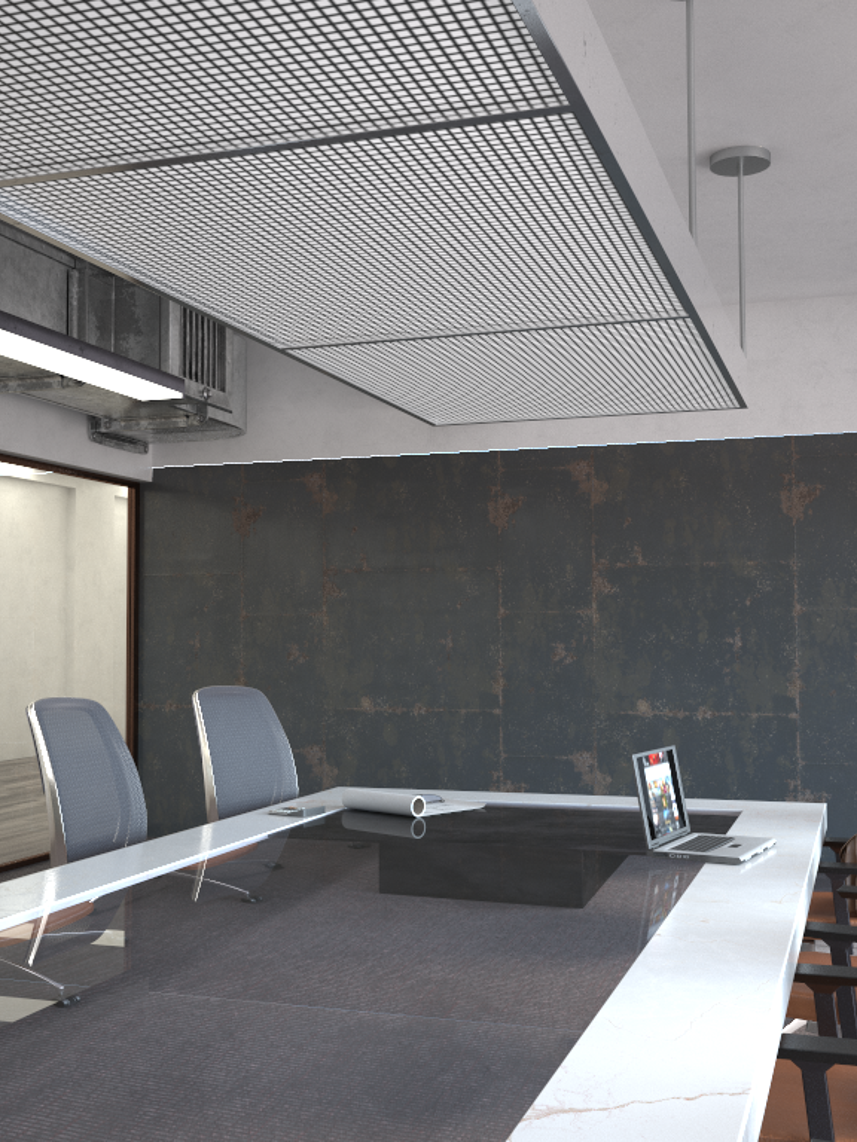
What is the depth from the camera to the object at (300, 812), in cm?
453.4
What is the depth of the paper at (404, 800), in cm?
469.2
